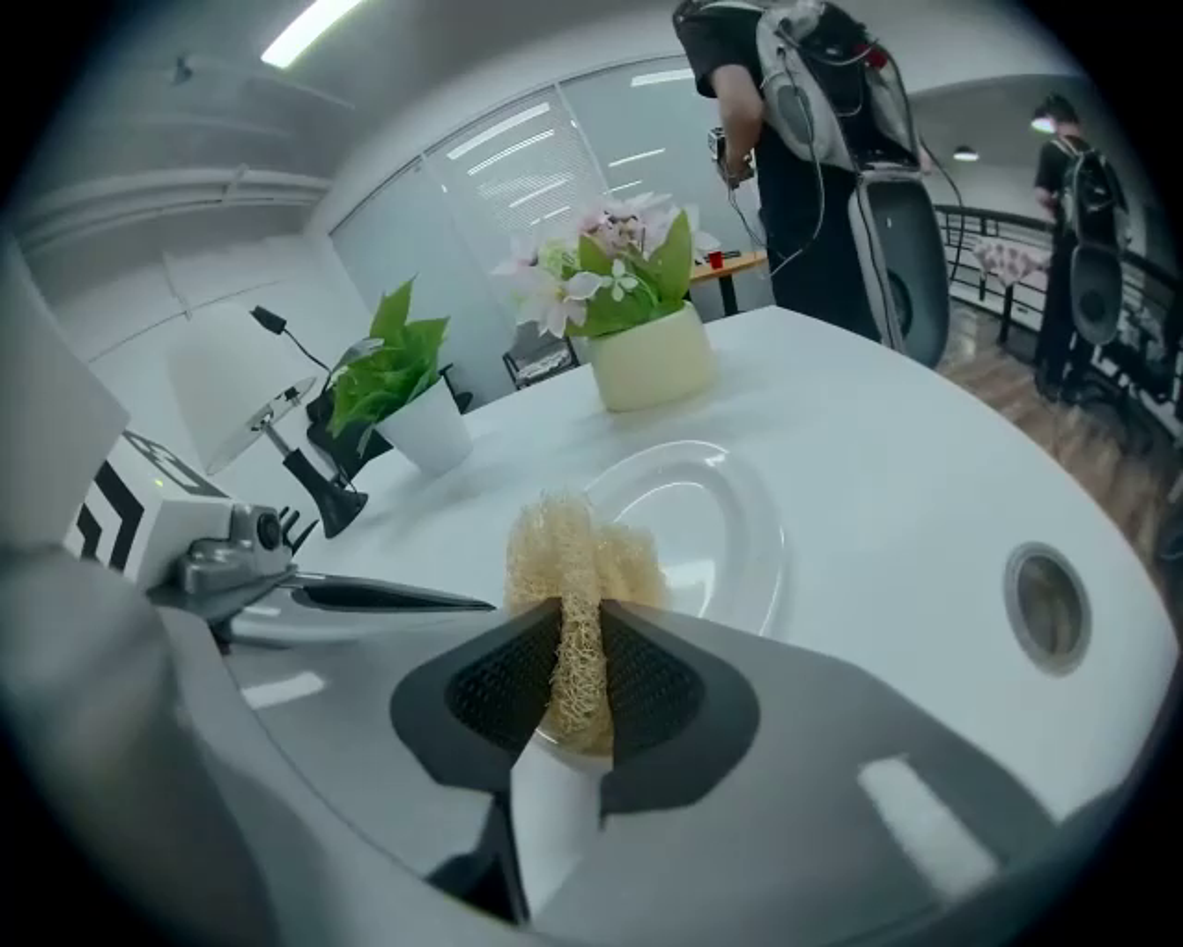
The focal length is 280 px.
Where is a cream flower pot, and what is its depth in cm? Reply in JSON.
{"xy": [655, 363], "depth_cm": 23.5}
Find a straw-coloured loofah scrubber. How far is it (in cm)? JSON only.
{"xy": [561, 553], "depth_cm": 11.2}
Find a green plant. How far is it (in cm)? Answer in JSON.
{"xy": [389, 380], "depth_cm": 24.6}
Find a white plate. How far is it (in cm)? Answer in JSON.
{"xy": [712, 518], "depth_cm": 13.9}
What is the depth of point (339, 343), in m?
1.677
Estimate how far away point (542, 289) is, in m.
0.192
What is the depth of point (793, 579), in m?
0.099
